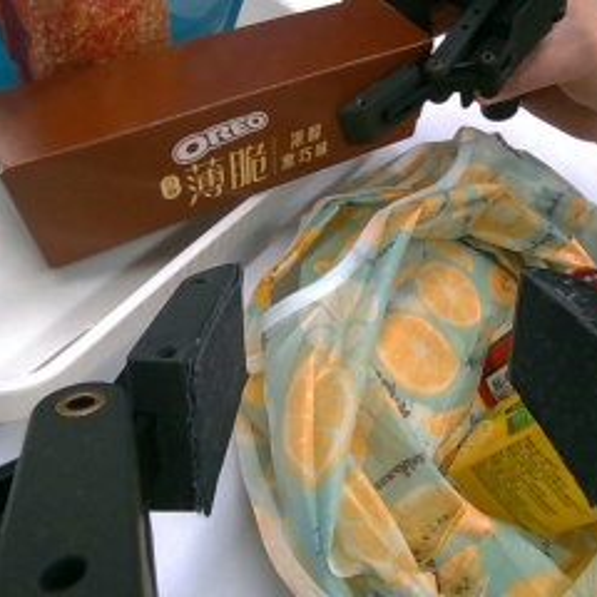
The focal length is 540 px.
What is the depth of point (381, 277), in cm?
21.8
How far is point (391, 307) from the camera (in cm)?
30.1
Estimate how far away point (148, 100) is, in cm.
20.9
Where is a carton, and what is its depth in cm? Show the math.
Position in the image: (133, 143)
Edges: (5, 185), (370, 85)
Apparent size = sqrt((370 - 5)^2 + (185 - 85)^2) = 378 px
True size ≈ 15.4 cm
Depth = focal length * true size / apparent size = 540 * 15.4 / 378 = 22.0 cm
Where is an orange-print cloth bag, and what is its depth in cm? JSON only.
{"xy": [379, 314], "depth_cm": 20.7}
